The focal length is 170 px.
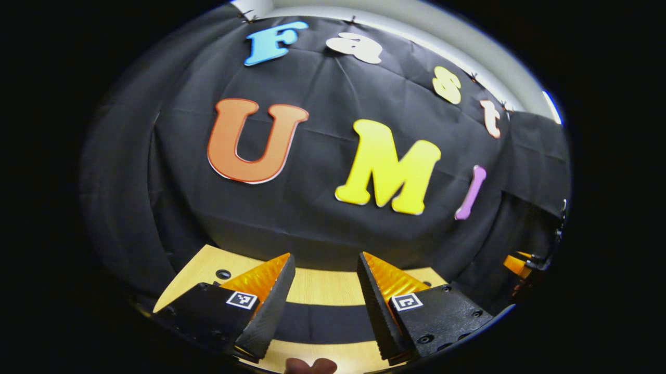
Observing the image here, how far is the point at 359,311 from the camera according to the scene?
0.401 meters

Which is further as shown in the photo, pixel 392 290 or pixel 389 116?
pixel 389 116

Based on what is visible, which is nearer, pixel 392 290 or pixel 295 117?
pixel 392 290

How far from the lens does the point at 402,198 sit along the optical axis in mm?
543

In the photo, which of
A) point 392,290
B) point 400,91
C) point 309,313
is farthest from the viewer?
point 400,91

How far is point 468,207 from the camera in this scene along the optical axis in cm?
63.7

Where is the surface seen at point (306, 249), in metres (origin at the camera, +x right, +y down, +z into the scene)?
(-0.090, 0.232, 0.537)

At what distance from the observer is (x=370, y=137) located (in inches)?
19.28

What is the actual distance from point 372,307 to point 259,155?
0.490 meters

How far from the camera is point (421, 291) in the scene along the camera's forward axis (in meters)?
0.063

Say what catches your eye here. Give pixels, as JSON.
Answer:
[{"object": "dark denim jeans", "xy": [322, 322]}]

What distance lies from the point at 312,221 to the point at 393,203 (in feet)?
0.913

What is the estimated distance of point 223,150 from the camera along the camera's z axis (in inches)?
16.67

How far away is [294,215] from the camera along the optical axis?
503 millimetres

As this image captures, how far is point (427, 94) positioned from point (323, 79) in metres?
0.437

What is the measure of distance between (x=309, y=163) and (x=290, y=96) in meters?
0.258

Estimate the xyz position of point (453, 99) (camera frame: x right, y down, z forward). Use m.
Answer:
(0.596, -0.507, 0.535)

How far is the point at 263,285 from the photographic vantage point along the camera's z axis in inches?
3.14
